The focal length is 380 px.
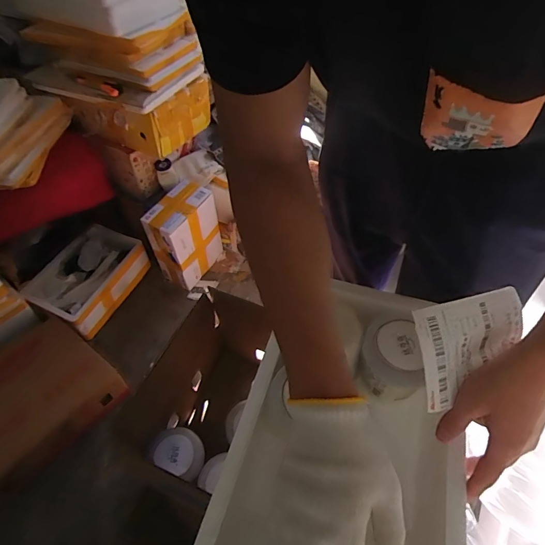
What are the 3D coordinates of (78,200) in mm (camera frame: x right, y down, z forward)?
(-560, -209, 1103)

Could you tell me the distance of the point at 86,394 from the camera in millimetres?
955

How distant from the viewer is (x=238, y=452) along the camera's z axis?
1.235 feet

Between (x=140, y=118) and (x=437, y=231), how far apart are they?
852 mm

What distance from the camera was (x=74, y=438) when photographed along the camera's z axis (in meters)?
0.94

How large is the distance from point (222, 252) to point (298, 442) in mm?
1079

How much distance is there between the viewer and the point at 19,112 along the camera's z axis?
0.95 metres

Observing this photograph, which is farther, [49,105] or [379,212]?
[49,105]

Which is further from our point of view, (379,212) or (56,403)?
(56,403)

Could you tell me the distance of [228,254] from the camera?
133.5 centimetres

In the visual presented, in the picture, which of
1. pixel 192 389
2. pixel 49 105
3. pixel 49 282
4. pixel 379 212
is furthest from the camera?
pixel 49 282

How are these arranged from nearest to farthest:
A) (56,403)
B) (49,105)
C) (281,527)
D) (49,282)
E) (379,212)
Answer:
(281,527) → (379,212) → (56,403) → (49,105) → (49,282)

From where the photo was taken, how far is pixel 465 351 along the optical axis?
358mm

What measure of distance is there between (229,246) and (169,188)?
0.30 meters

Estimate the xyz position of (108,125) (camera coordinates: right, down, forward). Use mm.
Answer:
(-457, -408, 1062)

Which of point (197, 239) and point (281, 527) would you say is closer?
point (281, 527)

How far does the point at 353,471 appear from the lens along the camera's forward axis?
0.970 feet

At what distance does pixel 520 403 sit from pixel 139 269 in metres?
1.16

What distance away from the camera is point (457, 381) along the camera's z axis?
0.36 meters

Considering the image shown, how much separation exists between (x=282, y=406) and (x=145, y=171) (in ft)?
3.08

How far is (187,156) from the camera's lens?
1223mm

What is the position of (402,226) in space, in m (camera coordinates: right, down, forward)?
(0.173, -0.062, 0.507)

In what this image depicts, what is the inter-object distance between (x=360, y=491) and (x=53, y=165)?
3.550 ft
